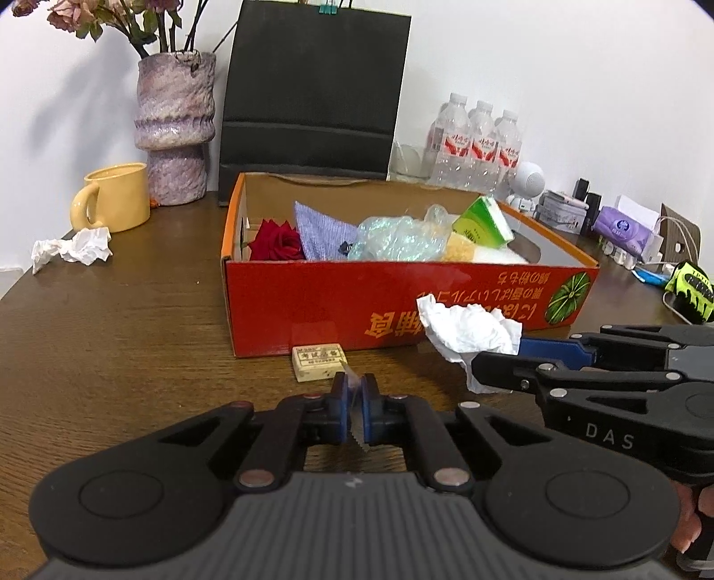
Poking the small yellow eraser-like block at pixel <319, 359> so it drifts away from the purple vase at pixel <176, 130>: left or right side, as the camera sees it?
left

If an object at the centre and the purple vase at pixel <176, 130> were listed from right to left, would the purple vase at pixel <176, 130> be listed after or before the centre object?
after

If someone said the yellow mug at pixel <116, 203> is to the right of the small yellow eraser-like block at pixel <319, 359> in this photo, would they be wrong?
yes

To centre the yellow mug at pixel <116, 203> in a zoomed-in view, which direction should the image itself be dragged, left or right?
right

